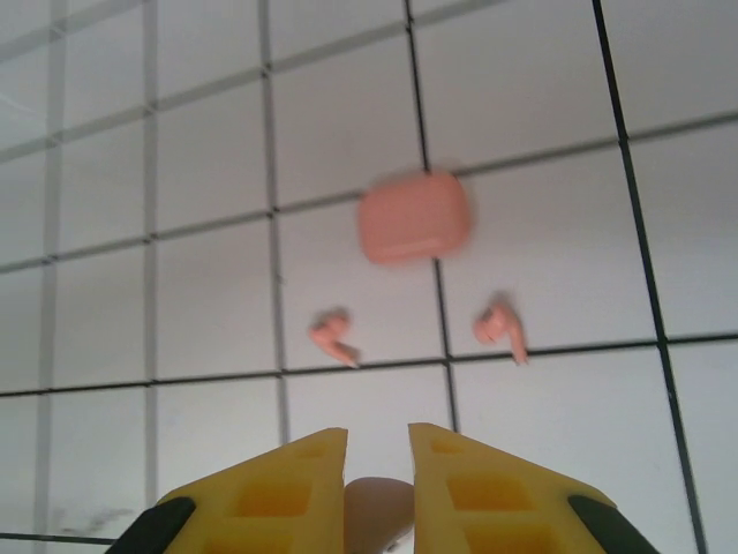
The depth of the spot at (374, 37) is 0.280m.
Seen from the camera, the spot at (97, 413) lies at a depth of 0.314m.
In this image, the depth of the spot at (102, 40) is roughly 0.365m.
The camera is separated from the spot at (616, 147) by 0.226m.
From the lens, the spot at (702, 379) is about 0.201m away.
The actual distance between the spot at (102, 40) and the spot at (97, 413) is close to 0.292m.
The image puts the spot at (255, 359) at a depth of 0.278m.
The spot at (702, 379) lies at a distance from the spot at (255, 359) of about 0.231m.
